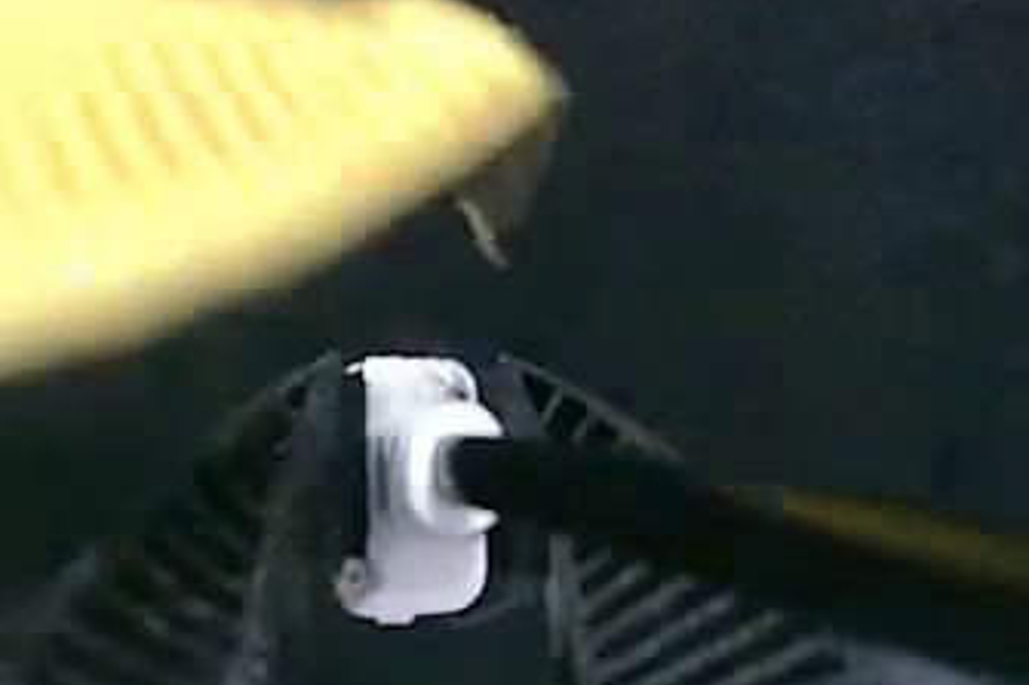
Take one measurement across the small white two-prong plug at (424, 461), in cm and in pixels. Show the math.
Physical size ≈ 2.3 cm
Endpoints: (409, 621), (435, 358)
Size in the image = √((435 - 409)² + (621 - 358)²) = 264 px
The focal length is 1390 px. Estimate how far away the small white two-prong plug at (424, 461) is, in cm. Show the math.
Distance from the camera = focal length × physical size / size in the image = 1390 × 2.3 / 264 = 12.1 cm
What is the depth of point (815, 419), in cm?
19.4
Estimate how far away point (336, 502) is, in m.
0.116
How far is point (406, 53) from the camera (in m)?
0.092
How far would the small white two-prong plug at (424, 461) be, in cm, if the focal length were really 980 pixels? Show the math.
Distance from the camera = focal length × physical size / size in the image = 980 × 2.3 / 264 = 8.5 cm
